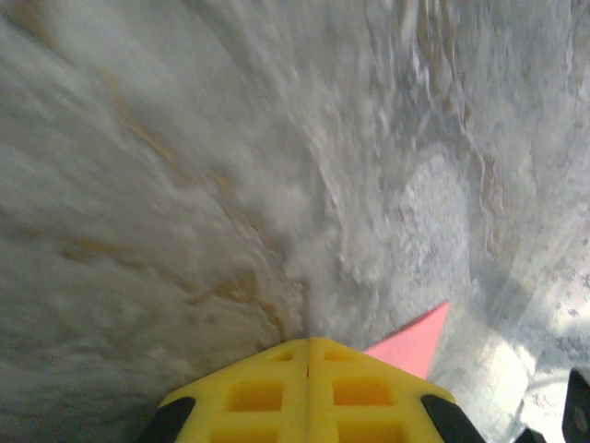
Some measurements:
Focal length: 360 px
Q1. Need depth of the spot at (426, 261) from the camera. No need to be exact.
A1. Approx. 13 cm

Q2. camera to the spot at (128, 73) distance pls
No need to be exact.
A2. Approx. 5 cm

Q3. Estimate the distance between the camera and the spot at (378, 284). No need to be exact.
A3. Approx. 11 cm

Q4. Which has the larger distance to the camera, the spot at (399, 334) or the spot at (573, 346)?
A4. The spot at (573, 346)

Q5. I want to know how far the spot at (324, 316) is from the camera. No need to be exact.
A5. Approx. 10 cm

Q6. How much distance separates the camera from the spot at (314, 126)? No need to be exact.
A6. Approx. 7 cm

